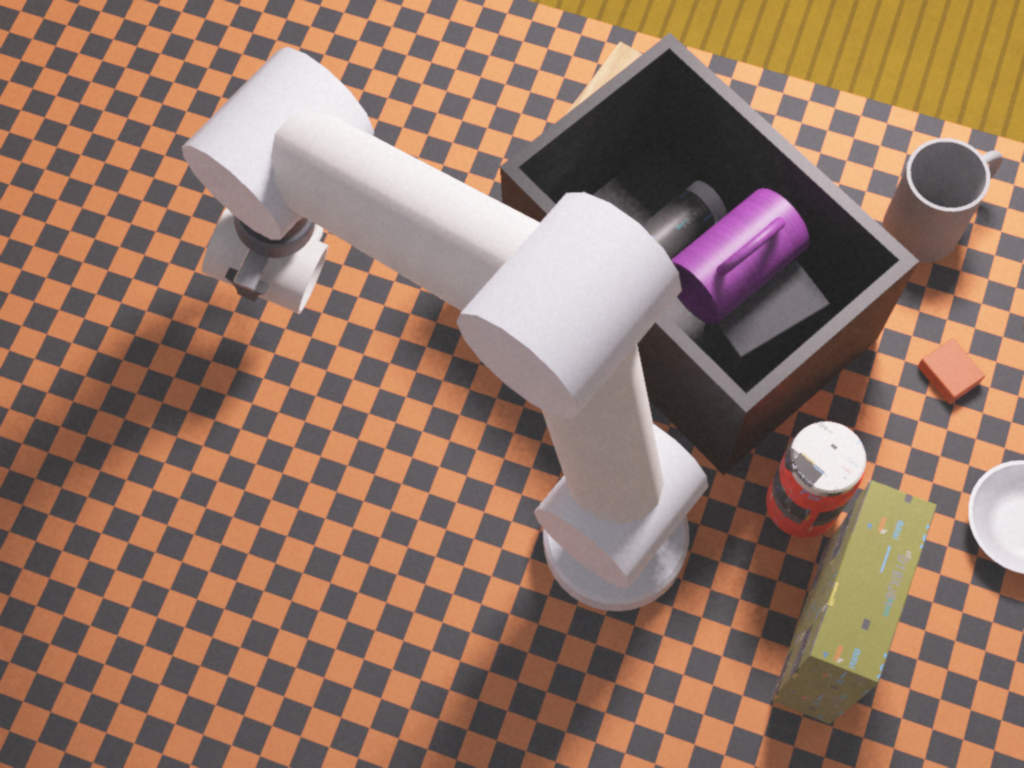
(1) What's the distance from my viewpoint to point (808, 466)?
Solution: 122 centimetres
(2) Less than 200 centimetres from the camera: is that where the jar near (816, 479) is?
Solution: yep
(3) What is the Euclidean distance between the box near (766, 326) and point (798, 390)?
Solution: 6 centimetres
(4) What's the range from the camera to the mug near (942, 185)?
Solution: 143 centimetres
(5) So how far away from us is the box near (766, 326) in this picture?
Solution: 131 centimetres
